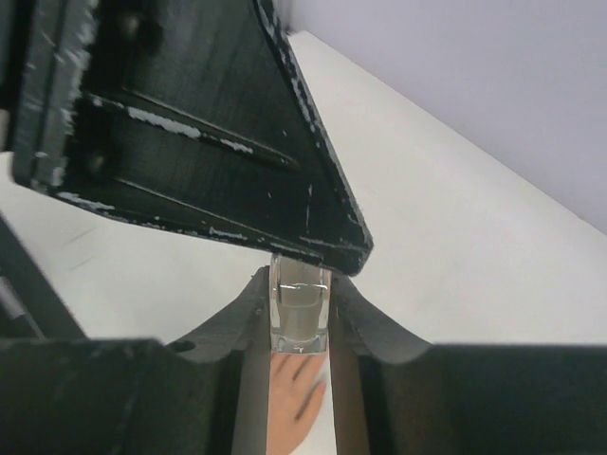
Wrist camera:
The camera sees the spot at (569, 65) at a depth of 53.8 cm.
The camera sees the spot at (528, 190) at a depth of 66.3 cm.
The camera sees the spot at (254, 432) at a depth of 9.1 cm.
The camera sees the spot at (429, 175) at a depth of 65.0 cm.
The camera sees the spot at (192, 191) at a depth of 9.6 cm.
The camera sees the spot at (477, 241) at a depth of 58.4 cm.
